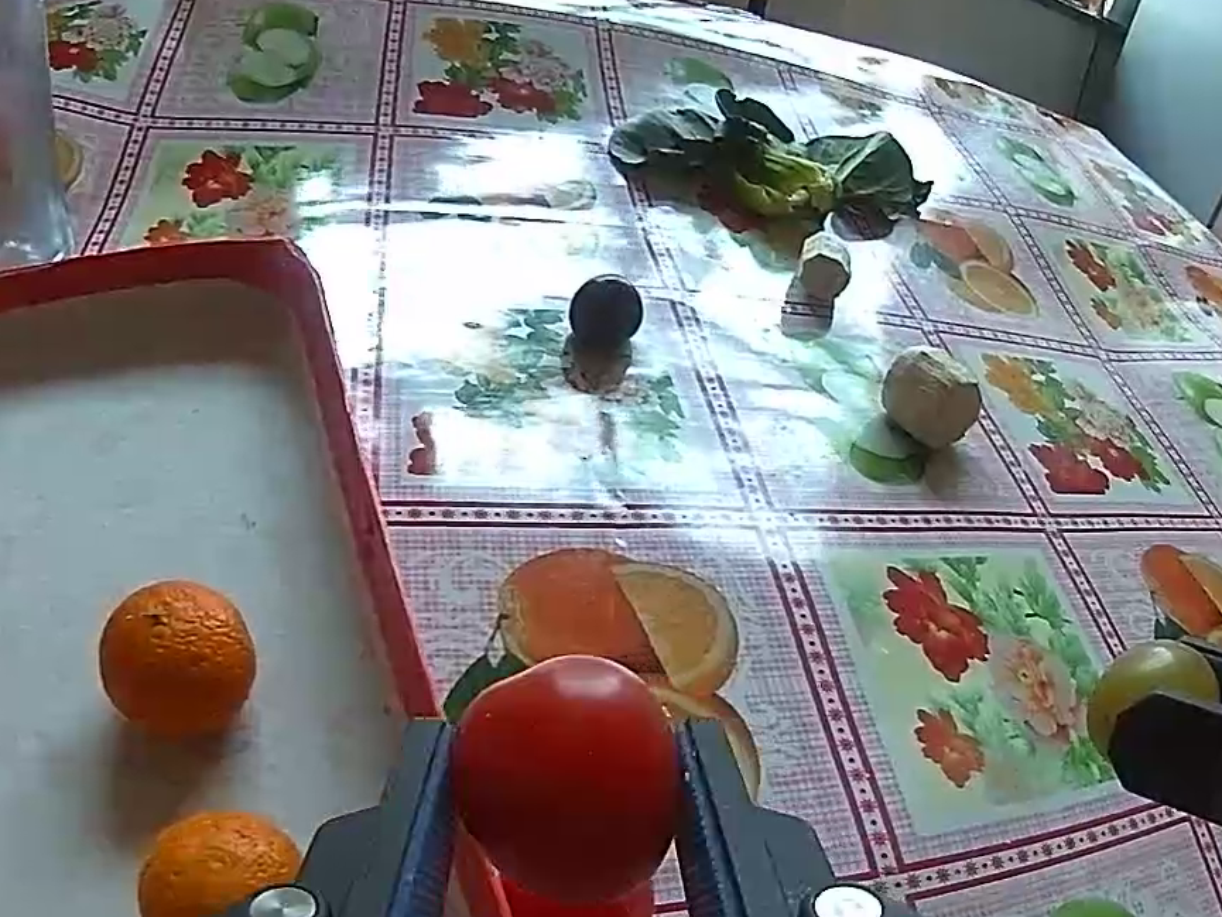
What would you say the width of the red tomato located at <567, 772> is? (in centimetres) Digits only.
2.9
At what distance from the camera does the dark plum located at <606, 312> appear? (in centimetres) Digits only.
30.7
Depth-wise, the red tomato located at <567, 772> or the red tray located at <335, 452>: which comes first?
red tomato
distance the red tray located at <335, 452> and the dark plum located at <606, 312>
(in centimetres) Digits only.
11.7
